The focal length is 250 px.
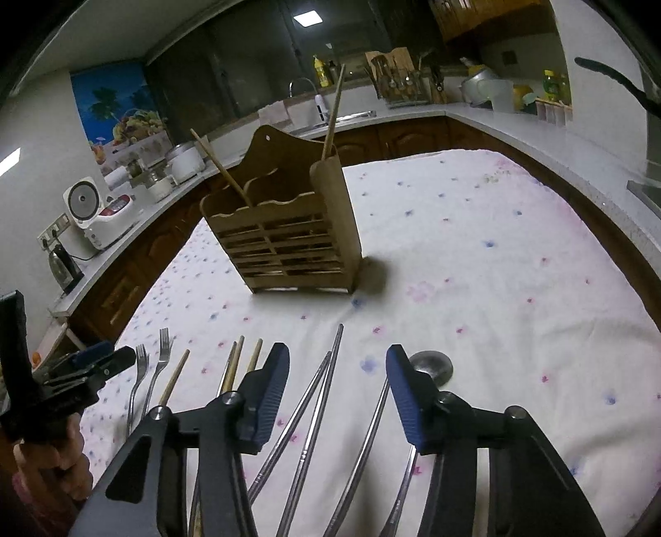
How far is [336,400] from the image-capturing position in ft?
0.607

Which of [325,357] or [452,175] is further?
[452,175]

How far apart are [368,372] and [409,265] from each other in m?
0.134

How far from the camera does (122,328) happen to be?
2.570 feet

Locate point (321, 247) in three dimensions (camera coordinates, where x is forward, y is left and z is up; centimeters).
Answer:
(24.3, 1.4, 3.5)

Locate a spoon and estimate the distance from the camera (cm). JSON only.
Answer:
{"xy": [432, 365], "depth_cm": 18.0}

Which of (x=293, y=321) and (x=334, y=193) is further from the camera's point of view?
(x=293, y=321)

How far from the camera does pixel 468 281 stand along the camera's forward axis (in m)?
0.232

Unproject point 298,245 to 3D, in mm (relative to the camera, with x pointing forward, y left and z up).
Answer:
(249, 37, 38)

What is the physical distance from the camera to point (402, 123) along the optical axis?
1022 millimetres

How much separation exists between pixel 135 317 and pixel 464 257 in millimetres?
550

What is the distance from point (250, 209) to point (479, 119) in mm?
873

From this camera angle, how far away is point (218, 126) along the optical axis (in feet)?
5.560

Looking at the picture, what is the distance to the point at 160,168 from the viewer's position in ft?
5.067

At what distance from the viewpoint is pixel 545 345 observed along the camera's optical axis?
15.3 centimetres

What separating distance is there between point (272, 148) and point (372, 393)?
10.13 inches

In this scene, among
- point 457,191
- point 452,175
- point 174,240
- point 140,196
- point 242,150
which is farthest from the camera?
point 242,150

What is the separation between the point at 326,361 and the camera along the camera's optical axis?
215 mm
